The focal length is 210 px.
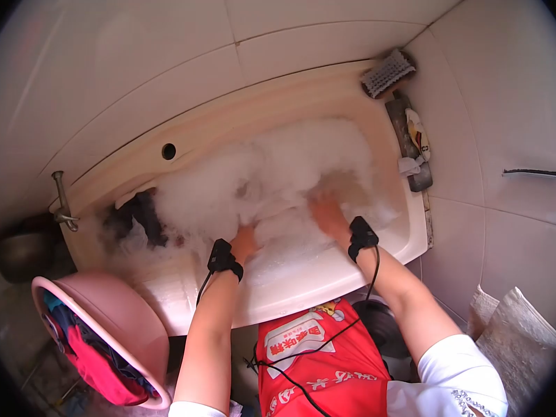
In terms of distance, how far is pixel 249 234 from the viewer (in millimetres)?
532

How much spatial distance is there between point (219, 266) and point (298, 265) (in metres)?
0.218

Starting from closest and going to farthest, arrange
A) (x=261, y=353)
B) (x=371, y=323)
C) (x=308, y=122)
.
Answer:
(x=308, y=122), (x=261, y=353), (x=371, y=323)

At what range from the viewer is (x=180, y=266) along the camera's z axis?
1.658 ft

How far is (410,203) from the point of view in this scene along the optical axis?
1.389ft

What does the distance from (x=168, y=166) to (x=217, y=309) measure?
0.962 ft

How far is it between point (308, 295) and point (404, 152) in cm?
38.0

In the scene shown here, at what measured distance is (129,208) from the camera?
0.480 m

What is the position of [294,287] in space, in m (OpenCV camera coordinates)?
(0.039, 0.191, 0.491)

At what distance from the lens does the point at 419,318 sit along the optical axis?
0.230 m

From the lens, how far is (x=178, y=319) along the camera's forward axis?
45.9 cm

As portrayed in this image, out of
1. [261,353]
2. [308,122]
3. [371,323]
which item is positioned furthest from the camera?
[371,323]

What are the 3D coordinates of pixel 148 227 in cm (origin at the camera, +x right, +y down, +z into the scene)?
(-34.3, 5.6, 49.3)

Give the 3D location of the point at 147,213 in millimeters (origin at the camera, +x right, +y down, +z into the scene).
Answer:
(-343, 18, 487)

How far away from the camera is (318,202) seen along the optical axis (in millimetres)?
517

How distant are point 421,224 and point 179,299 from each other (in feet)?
2.088

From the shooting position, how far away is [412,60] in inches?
10.20

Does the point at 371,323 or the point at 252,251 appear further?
the point at 371,323

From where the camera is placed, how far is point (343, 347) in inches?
17.31

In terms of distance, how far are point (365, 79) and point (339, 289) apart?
45.9cm

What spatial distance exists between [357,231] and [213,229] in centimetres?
33.9
